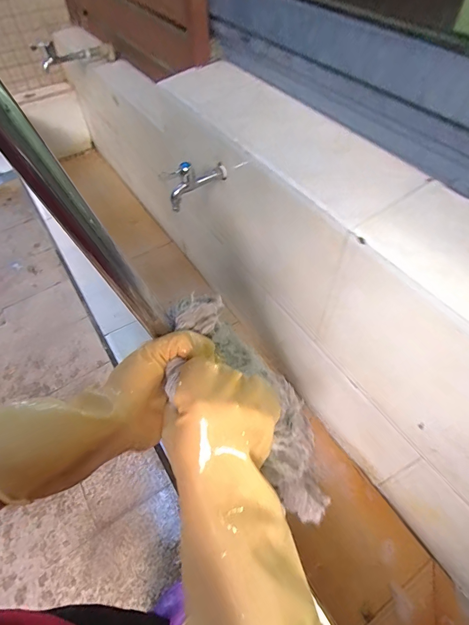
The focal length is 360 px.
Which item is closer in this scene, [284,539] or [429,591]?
[284,539]

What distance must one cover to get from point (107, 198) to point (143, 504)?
1.261 meters

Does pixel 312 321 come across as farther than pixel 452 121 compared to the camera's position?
Yes

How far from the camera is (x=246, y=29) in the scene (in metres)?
0.739

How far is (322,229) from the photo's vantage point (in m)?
0.563

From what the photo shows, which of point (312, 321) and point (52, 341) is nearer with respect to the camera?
point (312, 321)

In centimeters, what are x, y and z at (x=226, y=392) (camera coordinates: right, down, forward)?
(-0.6, 5.9, 26.0)

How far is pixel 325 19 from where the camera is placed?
1.841 ft

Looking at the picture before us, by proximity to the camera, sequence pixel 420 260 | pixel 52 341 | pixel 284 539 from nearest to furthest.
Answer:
1. pixel 284 539
2. pixel 420 260
3. pixel 52 341

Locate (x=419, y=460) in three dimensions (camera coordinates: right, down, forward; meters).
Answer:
(0.325, 0.261, 0.625)

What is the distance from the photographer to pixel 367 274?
0.518 meters

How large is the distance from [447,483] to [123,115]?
134.7cm

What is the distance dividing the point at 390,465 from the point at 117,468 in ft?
3.310

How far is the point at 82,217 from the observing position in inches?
9.63

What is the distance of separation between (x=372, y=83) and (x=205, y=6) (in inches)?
18.70

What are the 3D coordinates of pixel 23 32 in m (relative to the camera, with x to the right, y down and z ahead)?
(-0.835, -1.110, 1.408)

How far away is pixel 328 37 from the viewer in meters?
0.574

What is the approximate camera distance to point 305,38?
0.623 metres

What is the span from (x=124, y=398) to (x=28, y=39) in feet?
5.904

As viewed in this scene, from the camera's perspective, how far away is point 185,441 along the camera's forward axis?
253mm

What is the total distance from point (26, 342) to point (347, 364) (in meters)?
1.650

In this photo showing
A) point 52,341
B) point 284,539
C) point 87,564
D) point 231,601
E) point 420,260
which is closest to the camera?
point 231,601

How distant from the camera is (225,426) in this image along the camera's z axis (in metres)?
0.251
